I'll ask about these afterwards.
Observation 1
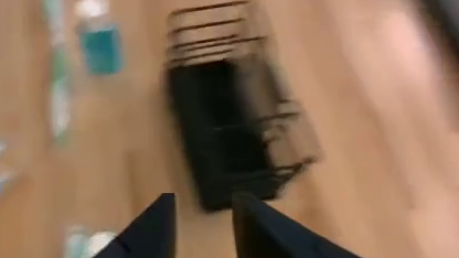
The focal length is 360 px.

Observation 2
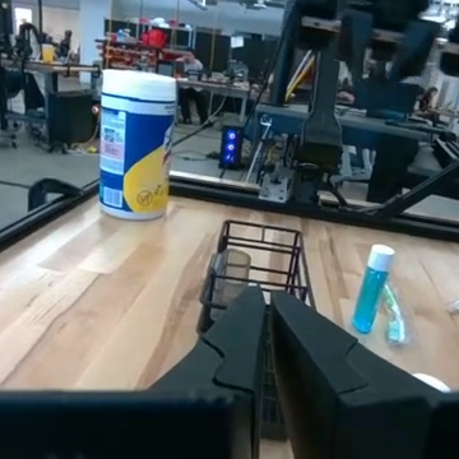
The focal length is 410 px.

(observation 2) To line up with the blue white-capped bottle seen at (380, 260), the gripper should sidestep right.
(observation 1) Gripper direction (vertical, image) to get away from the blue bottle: down.
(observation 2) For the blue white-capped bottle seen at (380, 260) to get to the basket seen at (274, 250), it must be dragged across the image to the left.
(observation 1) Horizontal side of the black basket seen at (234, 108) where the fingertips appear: left
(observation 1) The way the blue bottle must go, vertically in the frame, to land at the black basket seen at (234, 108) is down.
